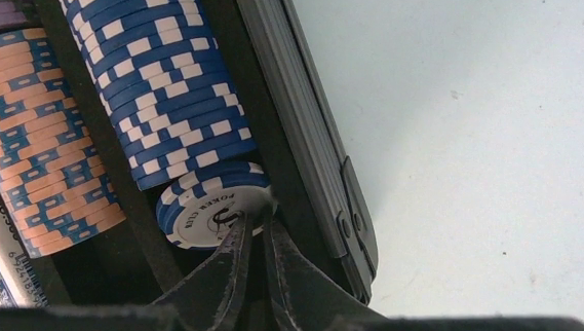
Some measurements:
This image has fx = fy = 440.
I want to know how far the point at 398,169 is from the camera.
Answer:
about 17.1 centimeters
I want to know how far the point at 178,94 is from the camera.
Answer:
about 11.4 centimeters
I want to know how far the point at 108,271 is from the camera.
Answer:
about 16.0 centimeters
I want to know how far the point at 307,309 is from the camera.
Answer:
about 7.6 centimeters
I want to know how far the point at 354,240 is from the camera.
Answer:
about 13.7 centimeters
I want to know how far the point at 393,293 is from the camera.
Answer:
about 18.4 centimeters
